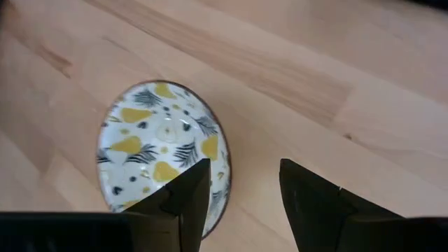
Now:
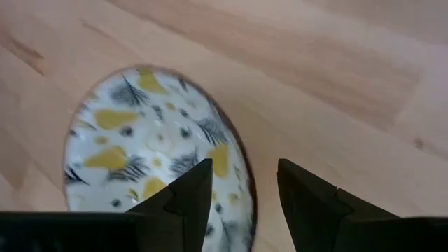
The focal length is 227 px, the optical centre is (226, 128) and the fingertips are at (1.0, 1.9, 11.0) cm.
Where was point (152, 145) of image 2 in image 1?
[161, 136]
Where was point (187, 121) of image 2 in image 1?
[188, 118]
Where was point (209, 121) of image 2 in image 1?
[204, 119]
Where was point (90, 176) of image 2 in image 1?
[115, 158]
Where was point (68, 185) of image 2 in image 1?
[98, 164]
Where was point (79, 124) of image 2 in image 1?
[110, 119]
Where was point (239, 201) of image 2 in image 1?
[223, 177]
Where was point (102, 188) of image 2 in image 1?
[123, 168]
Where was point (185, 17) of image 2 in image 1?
[187, 39]
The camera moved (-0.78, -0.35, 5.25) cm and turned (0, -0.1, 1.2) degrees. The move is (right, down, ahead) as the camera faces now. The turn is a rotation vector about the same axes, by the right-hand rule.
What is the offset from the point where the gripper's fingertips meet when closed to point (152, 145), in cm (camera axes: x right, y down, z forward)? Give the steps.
Same point in image 1: (161, 136)
Lens distortion: small
With the camera's turn undone = (161, 136) rotated by (0, 0.1, -1.2) degrees = (162, 137)
Disparity in x = 162 - 152 = 10 px
Pixels from centre = 162 - 226 = -64 px
Depth = (focal length · move right - pixels from centre · move ahead) / disparity = (227 · (-0.78) - (-64) · 5.25) / 10 = (-177.06 - (-336)) / 10 = 158.94 / 10 = 15.9 cm
Right of the camera = (x - centre x) · depth / focal length = (152 - 226) · 15.9 / 227 = -5.2 cm
Down from the camera = (y - centre y) · depth / focal length = (145 - 128) · 15.9 / 227 = 1.2 cm
From the fingertips = (right, down, depth) - fingertips = (-5.2, 1.2, 15.9) - (1.0, 1.9, 11.0) = (-6.2, -0.7, 4.9) cm
Between the fingers? no
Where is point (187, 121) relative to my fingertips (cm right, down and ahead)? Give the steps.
Same point in image 1: (188, 118)
Lens distortion: small
With the camera's turn undone = (188, 118) rotated by (0, 0.1, -1.2) degrees = (188, 119)
Disparity in y = 119 - 121 = -2 px, too small to triangulate
Depth ≈ 14.8 cm
Right of the camera = (x - centre x) · depth / focal length = (187 - 226) · 14.8 / 227 = -2.5 cm
Down from the camera = (y - centre y) · depth / focal length = (121 - 128) · 14.8 / 227 = -0.5 cm
From the fingertips = (right, down, depth) - fingertips = (-2.5, -0.5, 14.8) - (1.0, 1.9, 11.0) = (-3.5, -2.4, 3.8) cm
Between the fingers? no
